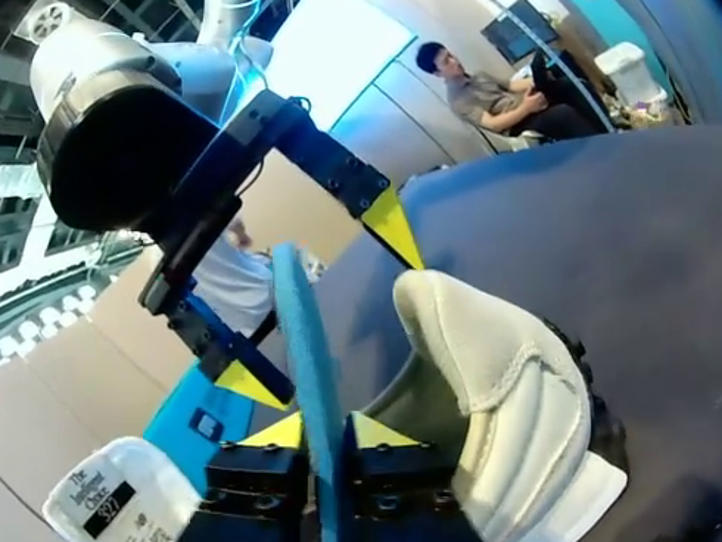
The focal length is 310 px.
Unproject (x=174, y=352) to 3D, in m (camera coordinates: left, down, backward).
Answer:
(1.518, 0.656, -2.162)

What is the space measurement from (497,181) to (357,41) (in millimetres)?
1503

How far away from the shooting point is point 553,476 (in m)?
0.065

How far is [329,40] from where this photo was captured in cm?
139.4

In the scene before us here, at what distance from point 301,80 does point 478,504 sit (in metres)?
1.974

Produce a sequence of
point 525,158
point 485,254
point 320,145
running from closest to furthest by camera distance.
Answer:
point 320,145, point 485,254, point 525,158

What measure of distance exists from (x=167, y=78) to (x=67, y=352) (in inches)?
99.52

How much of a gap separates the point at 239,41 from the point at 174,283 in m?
0.587

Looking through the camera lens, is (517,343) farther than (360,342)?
No

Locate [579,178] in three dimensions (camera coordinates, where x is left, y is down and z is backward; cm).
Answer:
(-22.4, -9.7, -25.0)

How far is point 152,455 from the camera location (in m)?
0.098

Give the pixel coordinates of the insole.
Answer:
(304, 333)

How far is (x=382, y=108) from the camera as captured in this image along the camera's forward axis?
6.066ft

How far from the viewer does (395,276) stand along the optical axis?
47.4 centimetres

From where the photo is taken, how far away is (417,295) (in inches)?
3.27

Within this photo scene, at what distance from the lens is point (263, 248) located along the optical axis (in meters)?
2.304

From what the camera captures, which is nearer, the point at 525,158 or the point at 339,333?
the point at 525,158

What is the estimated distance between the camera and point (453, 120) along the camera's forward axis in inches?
70.24
